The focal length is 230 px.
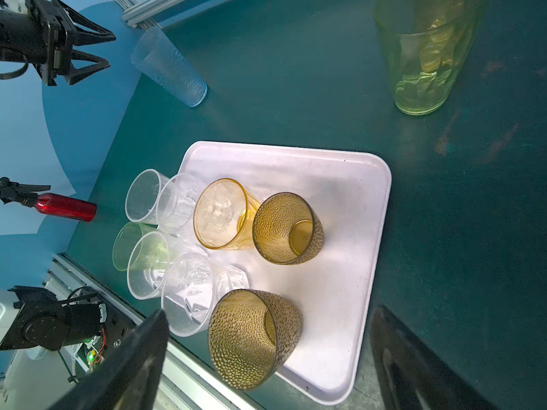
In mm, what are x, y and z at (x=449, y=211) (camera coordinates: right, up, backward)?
(189, -6, -259)

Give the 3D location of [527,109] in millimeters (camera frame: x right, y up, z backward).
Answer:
(268, 95, -249)

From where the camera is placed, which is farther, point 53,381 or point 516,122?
point 53,381

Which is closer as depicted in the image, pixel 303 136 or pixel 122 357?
pixel 122 357

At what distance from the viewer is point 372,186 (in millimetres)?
297

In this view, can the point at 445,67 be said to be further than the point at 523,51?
No

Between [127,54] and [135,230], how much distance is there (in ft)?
2.020

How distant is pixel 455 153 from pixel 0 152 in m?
0.884

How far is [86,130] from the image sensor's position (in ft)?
2.040

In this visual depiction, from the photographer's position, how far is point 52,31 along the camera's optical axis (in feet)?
0.924

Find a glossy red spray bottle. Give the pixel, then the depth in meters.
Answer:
(65, 208), 0.536 meters

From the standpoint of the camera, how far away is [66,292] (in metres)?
0.557

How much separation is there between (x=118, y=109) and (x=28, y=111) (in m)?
0.202

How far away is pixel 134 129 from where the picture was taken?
2.057 feet

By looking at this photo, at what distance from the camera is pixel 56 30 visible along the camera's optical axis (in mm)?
284

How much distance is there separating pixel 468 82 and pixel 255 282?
1.182 ft

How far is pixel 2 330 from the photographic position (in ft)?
1.006

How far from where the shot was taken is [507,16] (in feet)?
0.908
